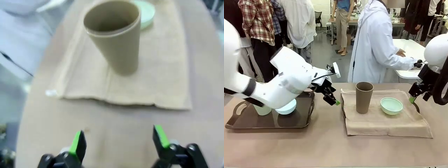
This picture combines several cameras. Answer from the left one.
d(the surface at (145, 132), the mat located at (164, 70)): 14.8 cm
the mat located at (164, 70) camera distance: 27.9 cm
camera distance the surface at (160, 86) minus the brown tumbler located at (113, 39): 11.4 cm
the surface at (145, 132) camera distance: 25.3 cm
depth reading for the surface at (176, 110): 25.5 cm
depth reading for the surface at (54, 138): 28.4 cm
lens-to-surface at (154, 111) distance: 26.5 cm
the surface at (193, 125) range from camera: 23.5 cm
